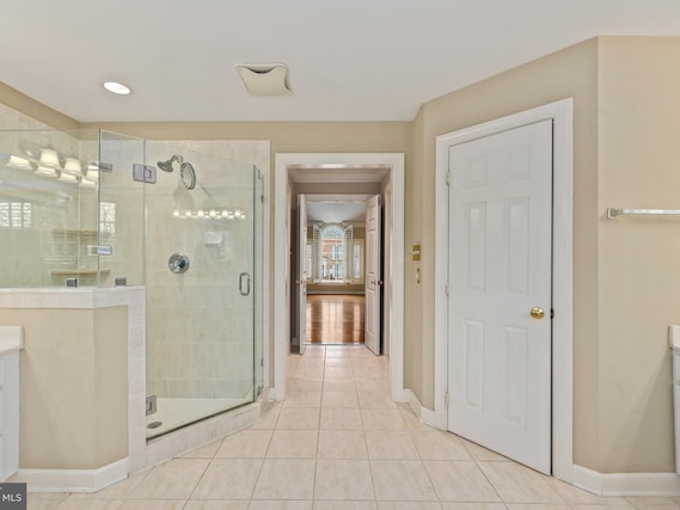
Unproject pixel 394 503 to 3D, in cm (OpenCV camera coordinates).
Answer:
(28, 127, 183)

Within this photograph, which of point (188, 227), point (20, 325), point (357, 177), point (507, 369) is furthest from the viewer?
point (357, 177)

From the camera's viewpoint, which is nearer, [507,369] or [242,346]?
[507,369]

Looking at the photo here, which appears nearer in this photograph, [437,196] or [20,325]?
[20,325]

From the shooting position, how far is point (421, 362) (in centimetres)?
289

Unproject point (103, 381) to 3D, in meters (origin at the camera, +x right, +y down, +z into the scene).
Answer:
(-1.27, 0.68, 1.85)

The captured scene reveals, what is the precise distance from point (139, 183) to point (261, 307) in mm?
1350

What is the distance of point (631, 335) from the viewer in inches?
76.9

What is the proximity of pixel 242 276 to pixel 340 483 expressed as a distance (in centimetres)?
164

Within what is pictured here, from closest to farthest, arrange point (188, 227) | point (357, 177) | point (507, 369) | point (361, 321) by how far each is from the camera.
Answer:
point (507, 369), point (188, 227), point (357, 177), point (361, 321)

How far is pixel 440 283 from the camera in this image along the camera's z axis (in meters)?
2.62

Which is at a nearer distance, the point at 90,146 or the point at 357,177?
the point at 90,146

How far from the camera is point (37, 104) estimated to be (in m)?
2.64

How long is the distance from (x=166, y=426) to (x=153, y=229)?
53.6 inches

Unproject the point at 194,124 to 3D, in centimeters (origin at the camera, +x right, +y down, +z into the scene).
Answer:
(-129, -115, 308)

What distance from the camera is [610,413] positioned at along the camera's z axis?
196cm

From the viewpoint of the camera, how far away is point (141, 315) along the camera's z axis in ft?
6.72

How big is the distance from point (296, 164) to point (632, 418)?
2.81m

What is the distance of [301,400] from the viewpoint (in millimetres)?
3124

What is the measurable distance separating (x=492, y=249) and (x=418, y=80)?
1228 millimetres

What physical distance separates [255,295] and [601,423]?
7.88 ft

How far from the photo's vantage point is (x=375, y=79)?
2.39 metres

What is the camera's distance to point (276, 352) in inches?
122
